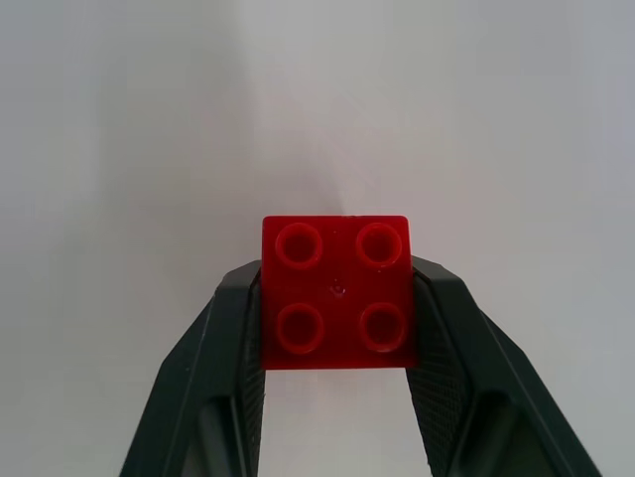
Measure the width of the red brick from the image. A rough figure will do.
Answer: 3 cm.
